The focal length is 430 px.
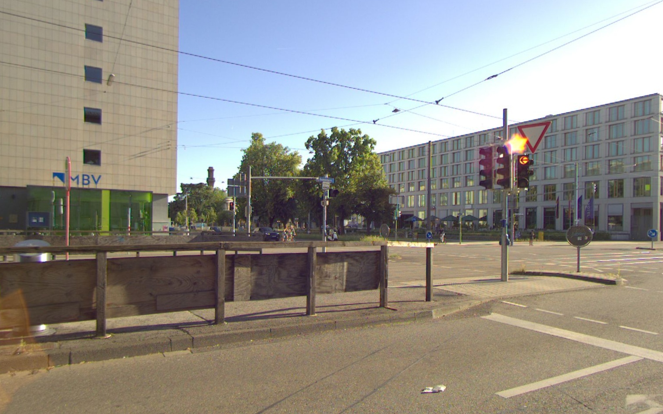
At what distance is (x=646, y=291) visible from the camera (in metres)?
10.3

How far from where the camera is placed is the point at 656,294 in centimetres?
980

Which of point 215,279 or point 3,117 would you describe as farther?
point 3,117

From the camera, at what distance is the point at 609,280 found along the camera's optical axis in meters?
11.8

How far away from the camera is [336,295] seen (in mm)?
8139

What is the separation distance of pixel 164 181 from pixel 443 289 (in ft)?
110

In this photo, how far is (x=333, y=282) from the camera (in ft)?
22.1

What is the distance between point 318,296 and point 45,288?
458cm

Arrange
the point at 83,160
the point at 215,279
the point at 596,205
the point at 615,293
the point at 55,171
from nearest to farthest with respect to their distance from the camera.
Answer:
the point at 215,279, the point at 615,293, the point at 55,171, the point at 83,160, the point at 596,205

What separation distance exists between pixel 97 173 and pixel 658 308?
109ft

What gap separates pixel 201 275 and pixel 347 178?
5769 centimetres

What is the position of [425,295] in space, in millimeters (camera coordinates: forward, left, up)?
(8272, -1778, -1620)

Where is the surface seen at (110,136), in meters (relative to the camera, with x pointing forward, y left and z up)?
(35.71, 18.65, 5.72)

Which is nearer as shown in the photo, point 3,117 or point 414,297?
point 414,297

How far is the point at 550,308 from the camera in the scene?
7879 mm

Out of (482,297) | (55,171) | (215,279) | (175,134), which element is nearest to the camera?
(215,279)

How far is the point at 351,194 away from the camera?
2459 inches

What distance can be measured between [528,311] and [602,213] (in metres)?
83.8

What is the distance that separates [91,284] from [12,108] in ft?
117

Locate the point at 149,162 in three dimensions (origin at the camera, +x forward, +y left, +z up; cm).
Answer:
(3738, 1599, 375)

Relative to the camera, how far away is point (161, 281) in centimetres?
529

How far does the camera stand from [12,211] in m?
32.0

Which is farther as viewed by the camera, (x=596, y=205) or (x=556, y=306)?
(x=596, y=205)
